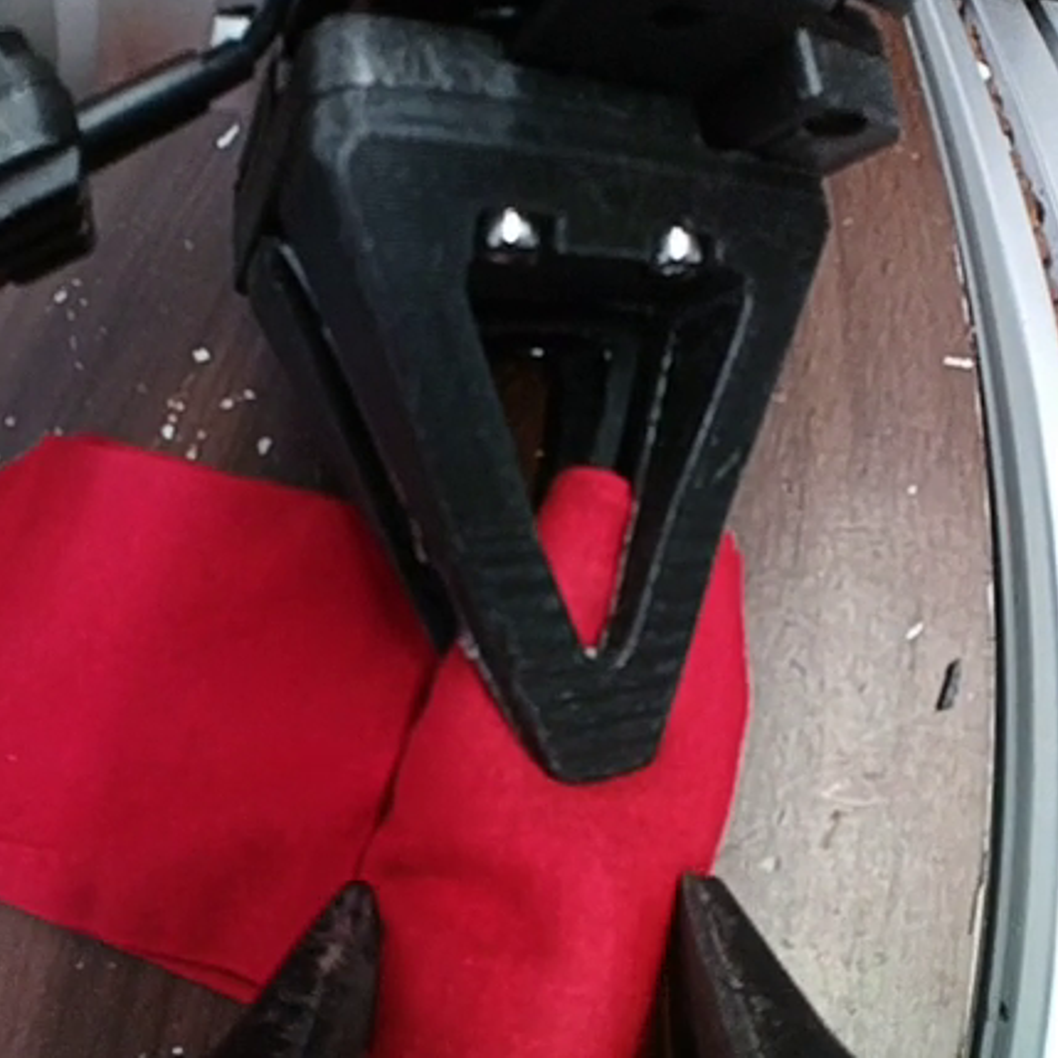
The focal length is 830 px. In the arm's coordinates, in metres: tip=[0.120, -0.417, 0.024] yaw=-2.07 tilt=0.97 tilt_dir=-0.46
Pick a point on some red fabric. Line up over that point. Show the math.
Red fabric: pixel (156, 669)
Going straight down, the gripper lands at: (528, 912)
Gap right in the image: about -0.061 m
Gap up in the image: about 0.034 m
Image right, in the arm's axes = (cos(yaw), sin(yaw)) = (cos(-2.07), sin(-2.07)) = (-0.479, -0.878)
Image up, in the arm's axes = (-sin(yaw), cos(yaw)) = (0.878, -0.479)
Move = gap right * image right + gap up * image up = -0.061 * (-0.479, -0.878) + 0.034 * (0.878, -0.479) = (0.059, 0.037) m
Target = tip + move = (0.120, -0.417) + (0.059, 0.037) = (0.179, -0.380) m
Length of the move = sqrt(0.059^2 + 0.037^2) = 0.070 m
Already lined up (within 0.02 m)? 0.070 >= 0.02, so no
